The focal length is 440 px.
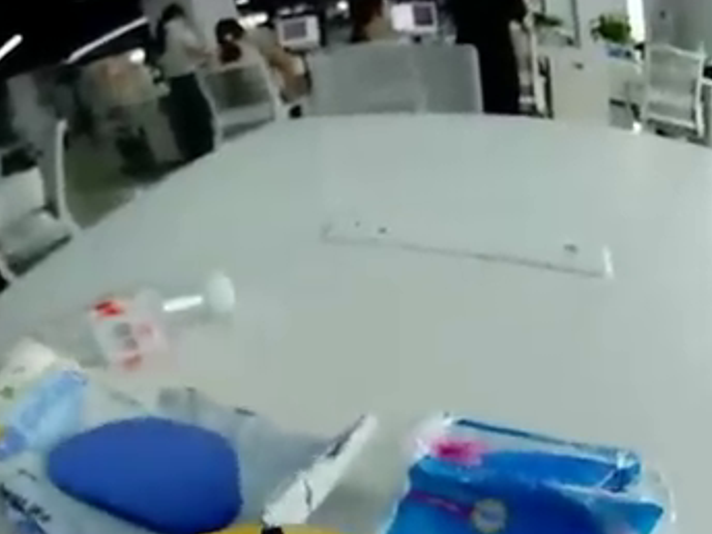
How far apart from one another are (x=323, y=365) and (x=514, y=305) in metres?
0.16

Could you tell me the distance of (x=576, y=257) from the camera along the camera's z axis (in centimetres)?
38.0

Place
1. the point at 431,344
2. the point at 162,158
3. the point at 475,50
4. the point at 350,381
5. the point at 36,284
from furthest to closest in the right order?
the point at 162,158, the point at 475,50, the point at 36,284, the point at 431,344, the point at 350,381

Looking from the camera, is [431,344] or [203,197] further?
[203,197]

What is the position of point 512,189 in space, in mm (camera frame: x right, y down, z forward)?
(200, -101, 526)

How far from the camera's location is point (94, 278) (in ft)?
1.55

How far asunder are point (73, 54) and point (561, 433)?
195.79 inches

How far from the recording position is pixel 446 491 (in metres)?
0.18

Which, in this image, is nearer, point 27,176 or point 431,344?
point 431,344

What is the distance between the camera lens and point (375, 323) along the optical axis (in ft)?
1.09

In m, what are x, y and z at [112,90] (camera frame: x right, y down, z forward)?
(-2.339, -1.922, 3.740)

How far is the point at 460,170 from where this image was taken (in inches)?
23.56

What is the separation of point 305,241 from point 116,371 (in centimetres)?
23.5

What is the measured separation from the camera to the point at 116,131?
12.884 ft

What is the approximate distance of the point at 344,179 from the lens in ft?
2.03

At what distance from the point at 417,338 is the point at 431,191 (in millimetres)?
277

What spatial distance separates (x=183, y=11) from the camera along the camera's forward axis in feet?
10.05

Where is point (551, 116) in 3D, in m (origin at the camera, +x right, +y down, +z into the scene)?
(1.335, -1.012, 2.605)

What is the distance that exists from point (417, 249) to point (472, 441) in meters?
0.23

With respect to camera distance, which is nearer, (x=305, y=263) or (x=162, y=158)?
(x=305, y=263)

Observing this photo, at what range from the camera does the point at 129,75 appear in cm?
370.1

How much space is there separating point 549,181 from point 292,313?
1.313ft

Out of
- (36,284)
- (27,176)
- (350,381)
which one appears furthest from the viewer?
(27,176)
